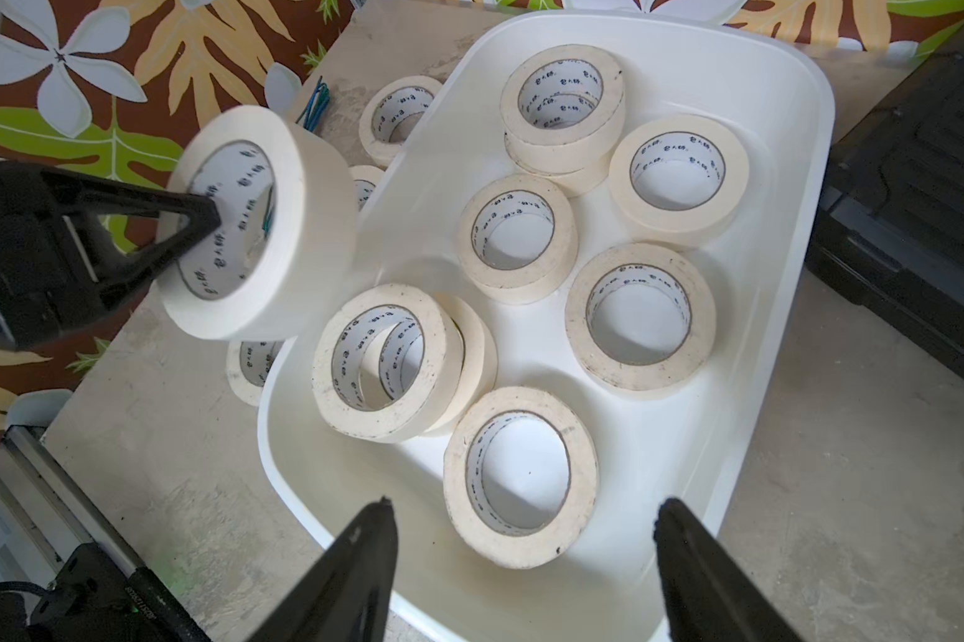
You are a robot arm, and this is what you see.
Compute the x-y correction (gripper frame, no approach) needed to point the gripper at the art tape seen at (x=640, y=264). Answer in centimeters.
The in-plane displacement from the gripper axis to the art tape seen at (x=640, y=264) amounts to 9.8 cm right and 5.3 cm down.
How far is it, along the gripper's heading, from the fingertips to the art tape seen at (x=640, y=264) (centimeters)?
Around 25.7 cm forward.
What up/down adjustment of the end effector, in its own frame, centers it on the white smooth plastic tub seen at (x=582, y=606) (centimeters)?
The gripper's vertical error to the white smooth plastic tub seen at (x=582, y=606), expressed in its own frame, is 22.1 cm down.
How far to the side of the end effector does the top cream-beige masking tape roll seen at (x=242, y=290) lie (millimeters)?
Maybe 141 mm left.
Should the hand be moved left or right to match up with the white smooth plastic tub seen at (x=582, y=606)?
Right, no doubt.
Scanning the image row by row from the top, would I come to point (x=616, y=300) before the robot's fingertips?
Yes.
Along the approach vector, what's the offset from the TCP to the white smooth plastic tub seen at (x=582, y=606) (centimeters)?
Still 10.2 cm.
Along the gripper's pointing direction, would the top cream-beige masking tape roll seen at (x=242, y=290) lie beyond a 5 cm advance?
Yes.
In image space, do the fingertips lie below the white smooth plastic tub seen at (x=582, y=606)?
No.
